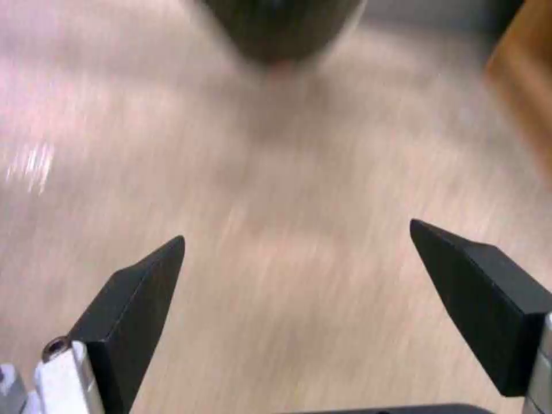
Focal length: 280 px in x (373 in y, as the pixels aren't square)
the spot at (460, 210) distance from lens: 52 centimeters
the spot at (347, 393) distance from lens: 33 centimeters
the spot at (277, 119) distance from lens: 54 centimeters
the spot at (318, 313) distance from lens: 37 centimeters
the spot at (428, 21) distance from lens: 80 centimeters
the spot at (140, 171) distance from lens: 42 centimeters
